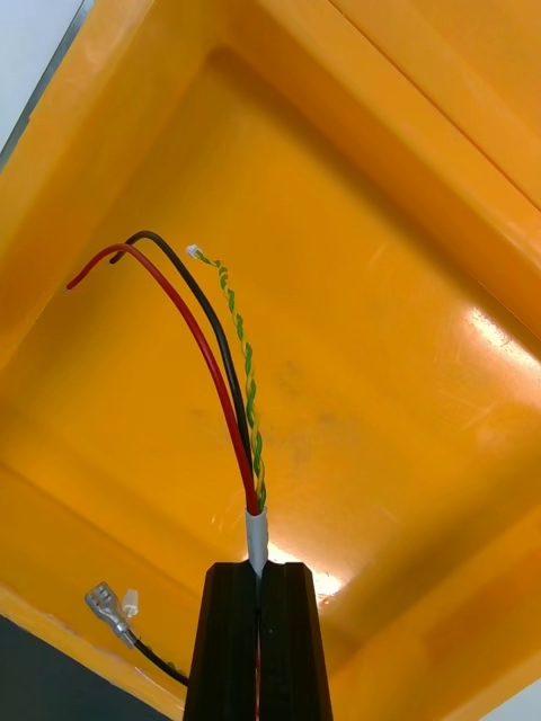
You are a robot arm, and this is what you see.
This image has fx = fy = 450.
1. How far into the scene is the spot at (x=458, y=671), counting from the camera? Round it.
About 0.25m.
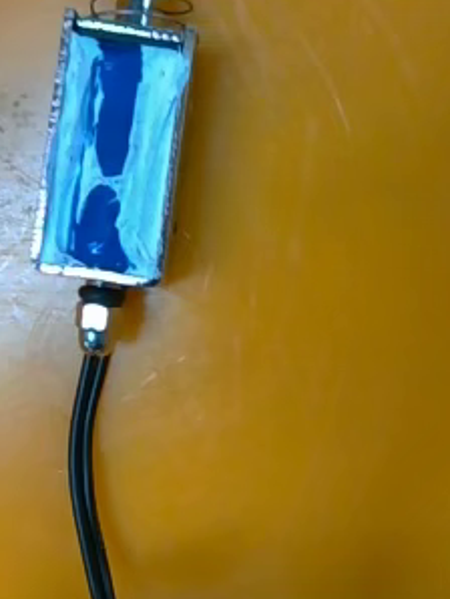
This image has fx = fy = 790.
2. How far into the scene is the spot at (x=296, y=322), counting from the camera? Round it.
About 0.11m.
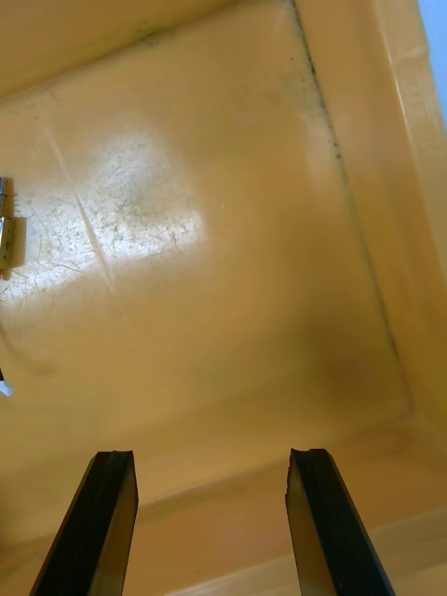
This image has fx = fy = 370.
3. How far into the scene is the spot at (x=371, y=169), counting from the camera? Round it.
About 0.18m.
